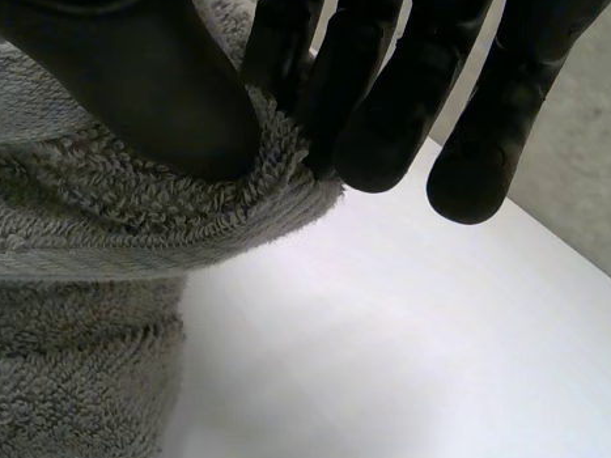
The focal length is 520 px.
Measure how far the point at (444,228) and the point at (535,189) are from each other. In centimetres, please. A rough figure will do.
24 cm
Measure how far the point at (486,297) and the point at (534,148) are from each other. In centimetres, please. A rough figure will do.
31 cm
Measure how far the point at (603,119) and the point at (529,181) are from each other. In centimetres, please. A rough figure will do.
12 cm
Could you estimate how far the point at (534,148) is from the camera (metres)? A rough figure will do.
0.69 m
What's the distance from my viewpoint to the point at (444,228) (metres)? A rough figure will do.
0.54 m
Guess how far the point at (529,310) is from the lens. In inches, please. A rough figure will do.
19 in
